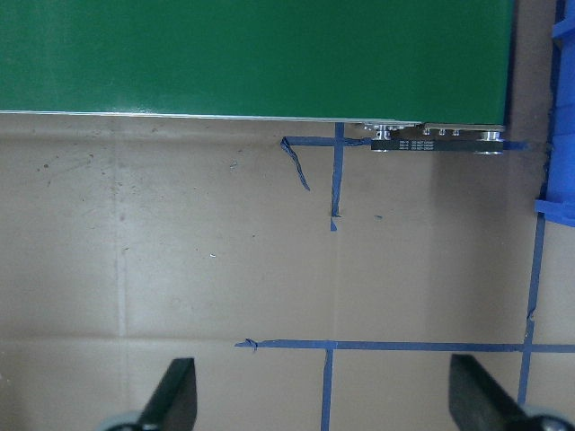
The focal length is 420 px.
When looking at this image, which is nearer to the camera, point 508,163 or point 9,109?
point 9,109

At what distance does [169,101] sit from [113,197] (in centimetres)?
14.8

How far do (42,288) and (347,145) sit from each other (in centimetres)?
39.1

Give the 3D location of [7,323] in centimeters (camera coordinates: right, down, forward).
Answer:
(-33.5, 12.9, 49.3)

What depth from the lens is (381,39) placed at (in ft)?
1.28

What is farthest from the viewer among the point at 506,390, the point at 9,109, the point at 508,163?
the point at 506,390

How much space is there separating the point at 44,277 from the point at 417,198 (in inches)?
17.39

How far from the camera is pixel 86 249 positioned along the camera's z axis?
0.48 meters

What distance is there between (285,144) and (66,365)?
372 millimetres

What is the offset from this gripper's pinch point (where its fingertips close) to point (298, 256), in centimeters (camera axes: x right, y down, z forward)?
(-0.1, -1.0, 32.6)

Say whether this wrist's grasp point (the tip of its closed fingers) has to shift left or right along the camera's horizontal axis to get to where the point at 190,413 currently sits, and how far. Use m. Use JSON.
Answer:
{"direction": "left", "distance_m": 0.044}

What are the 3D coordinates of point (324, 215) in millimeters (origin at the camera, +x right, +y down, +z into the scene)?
(41, 0, 480)

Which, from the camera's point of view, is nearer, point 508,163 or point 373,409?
point 508,163

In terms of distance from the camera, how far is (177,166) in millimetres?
472

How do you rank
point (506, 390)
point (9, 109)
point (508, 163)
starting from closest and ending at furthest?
point (9, 109), point (508, 163), point (506, 390)

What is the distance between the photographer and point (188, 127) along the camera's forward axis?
18.36 inches

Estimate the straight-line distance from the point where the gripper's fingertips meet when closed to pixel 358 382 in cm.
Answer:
38.1

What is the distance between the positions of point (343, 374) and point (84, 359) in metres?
0.31

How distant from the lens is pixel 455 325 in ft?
1.63

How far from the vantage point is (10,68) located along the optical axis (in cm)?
39.1

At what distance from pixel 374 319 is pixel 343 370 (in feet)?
0.24

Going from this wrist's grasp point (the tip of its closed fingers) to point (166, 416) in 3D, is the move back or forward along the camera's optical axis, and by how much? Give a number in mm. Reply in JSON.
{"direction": "back", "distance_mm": 48}

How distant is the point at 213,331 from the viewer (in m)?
0.50

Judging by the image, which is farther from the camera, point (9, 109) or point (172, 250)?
point (172, 250)

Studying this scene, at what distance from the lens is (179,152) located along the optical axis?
0.47 meters

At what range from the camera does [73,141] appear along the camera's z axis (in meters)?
0.47

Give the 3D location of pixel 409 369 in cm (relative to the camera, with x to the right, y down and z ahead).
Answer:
(14.4, 18.6, 50.3)
